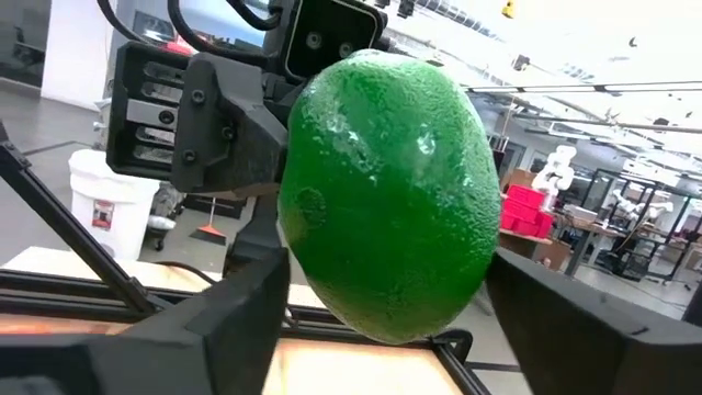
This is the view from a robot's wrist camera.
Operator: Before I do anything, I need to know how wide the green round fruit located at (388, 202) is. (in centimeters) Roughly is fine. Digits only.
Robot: 6
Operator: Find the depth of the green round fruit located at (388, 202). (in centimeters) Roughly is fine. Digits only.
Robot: 8
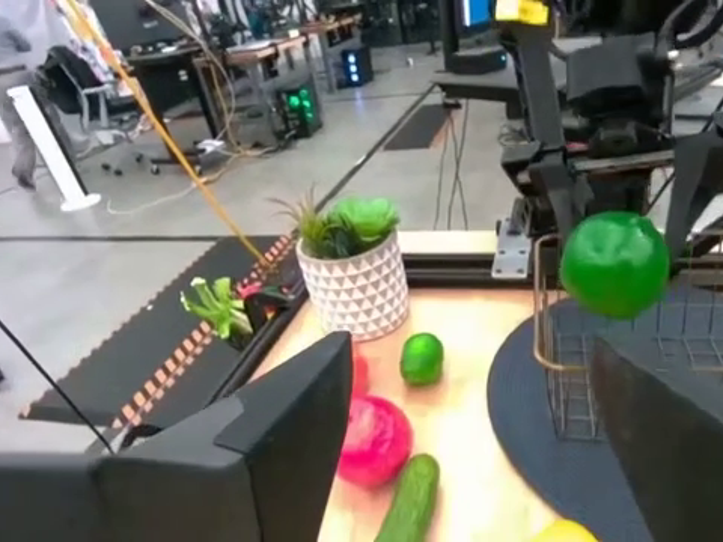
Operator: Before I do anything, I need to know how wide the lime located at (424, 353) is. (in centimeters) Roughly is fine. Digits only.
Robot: 5
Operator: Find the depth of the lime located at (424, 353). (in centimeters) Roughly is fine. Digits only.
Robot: 54
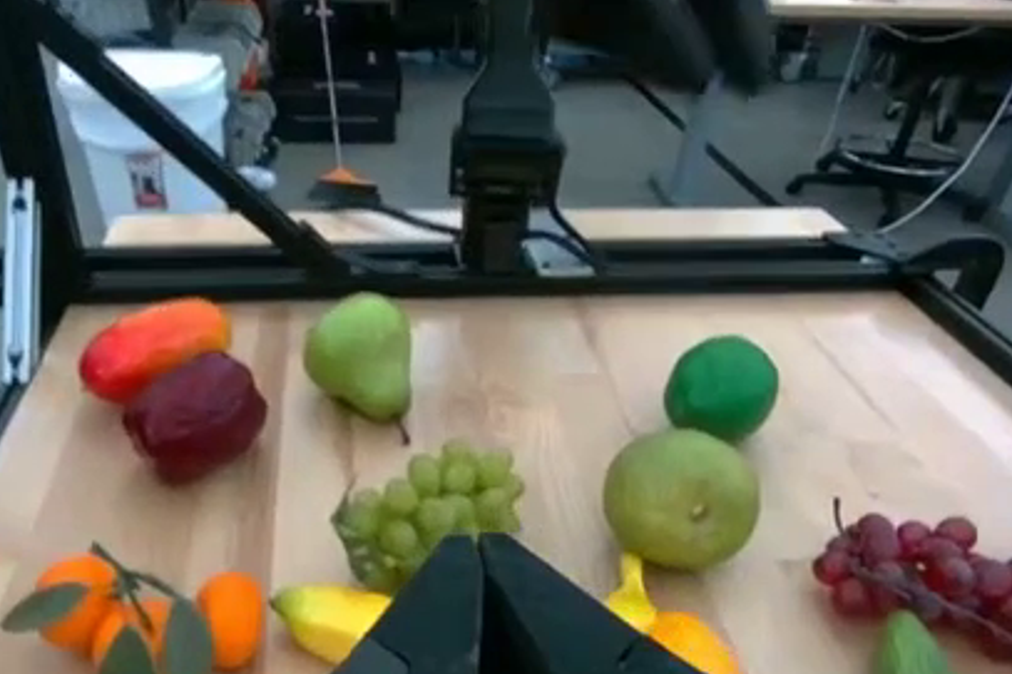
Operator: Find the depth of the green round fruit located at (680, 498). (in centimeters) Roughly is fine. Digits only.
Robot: 41
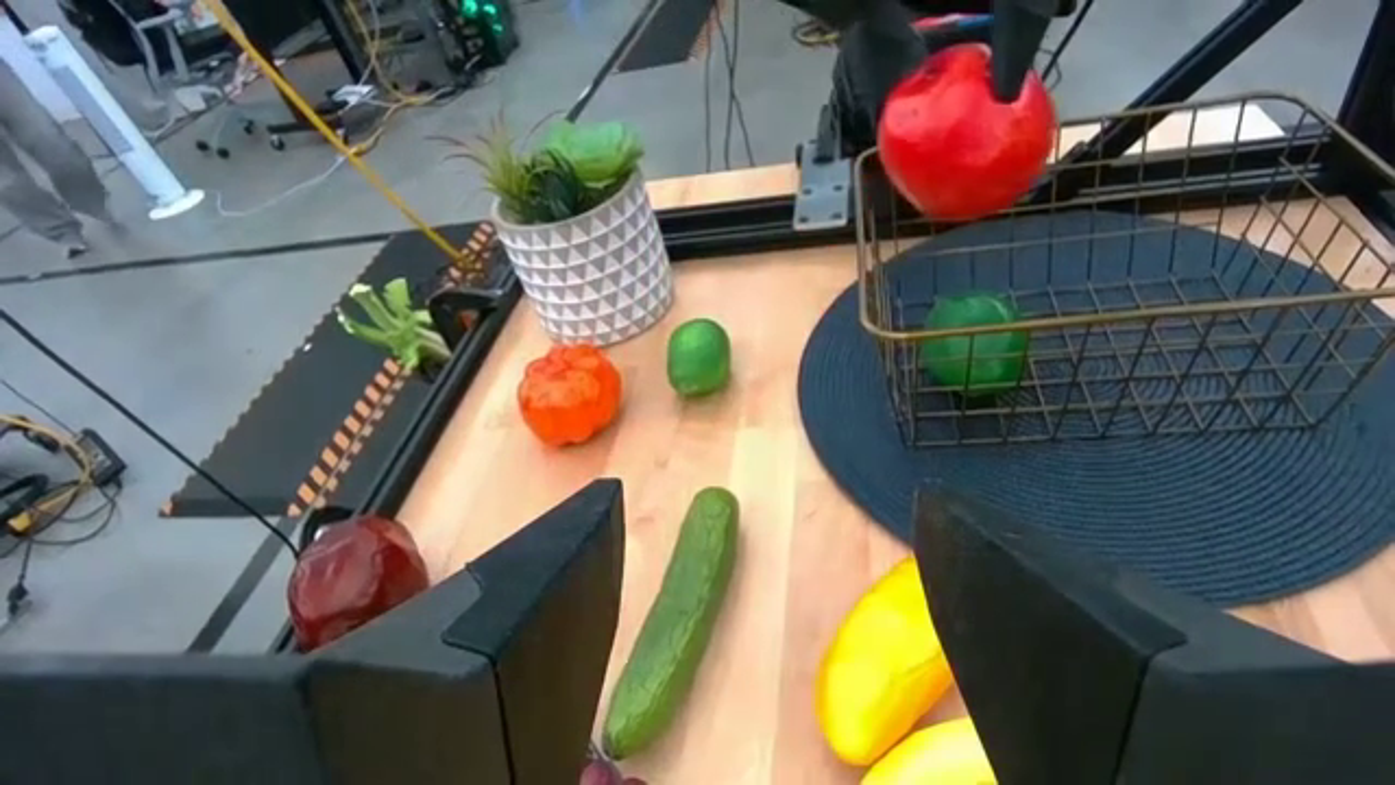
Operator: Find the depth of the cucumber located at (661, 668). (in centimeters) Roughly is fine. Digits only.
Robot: 36
